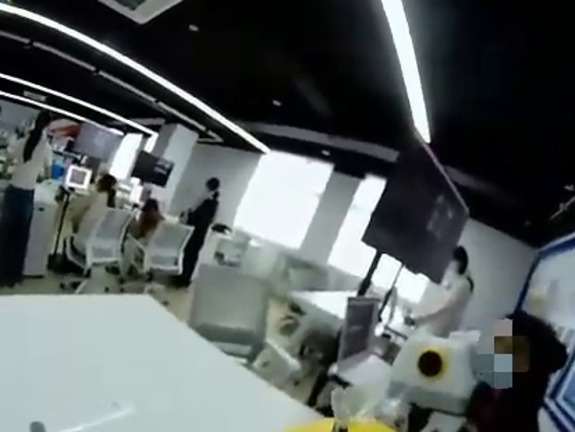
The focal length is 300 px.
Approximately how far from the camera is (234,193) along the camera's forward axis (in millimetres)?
5617

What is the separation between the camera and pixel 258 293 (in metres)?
1.531

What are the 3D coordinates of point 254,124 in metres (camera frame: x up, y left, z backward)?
(1.510, 0.582, -4.692)

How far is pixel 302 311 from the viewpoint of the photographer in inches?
85.27

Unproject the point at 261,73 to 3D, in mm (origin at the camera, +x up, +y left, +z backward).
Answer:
(1721, 376, -3240)

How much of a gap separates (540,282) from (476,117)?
2077 mm

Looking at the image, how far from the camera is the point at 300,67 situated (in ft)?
9.403

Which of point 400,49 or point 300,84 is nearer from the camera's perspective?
point 400,49

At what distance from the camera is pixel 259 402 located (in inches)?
26.91

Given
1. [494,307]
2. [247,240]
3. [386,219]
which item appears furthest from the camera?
[247,240]

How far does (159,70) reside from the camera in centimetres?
359.5

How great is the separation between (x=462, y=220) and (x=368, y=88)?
7.103ft

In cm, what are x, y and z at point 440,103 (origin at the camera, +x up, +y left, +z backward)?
(110.2, -132.0, -231.2)

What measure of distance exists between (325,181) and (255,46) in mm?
2734

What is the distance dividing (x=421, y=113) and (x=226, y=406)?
88.58 inches

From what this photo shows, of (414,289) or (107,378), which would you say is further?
(414,289)

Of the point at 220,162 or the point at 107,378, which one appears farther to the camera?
the point at 220,162

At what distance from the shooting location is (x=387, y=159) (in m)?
3.750

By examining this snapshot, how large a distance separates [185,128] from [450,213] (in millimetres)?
5730

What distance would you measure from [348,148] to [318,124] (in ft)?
1.847

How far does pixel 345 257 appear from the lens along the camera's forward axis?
14.520 ft

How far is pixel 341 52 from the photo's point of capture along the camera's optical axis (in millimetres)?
2352

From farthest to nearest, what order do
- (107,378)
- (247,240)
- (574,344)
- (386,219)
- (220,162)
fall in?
(220,162) > (247,240) > (574,344) > (386,219) > (107,378)
